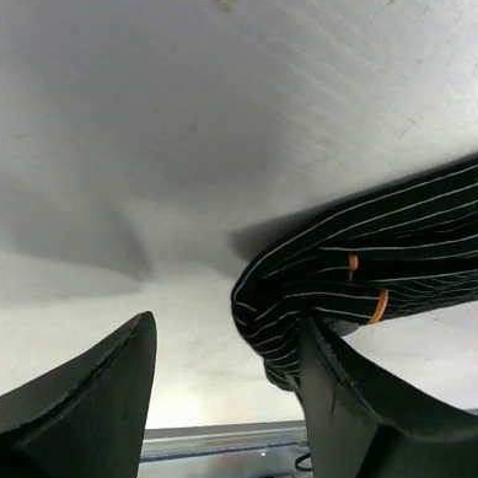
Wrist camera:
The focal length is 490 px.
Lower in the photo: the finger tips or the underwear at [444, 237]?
the finger tips
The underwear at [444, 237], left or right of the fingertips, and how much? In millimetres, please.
70 millimeters right
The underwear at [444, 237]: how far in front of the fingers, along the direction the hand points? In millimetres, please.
26 millimeters
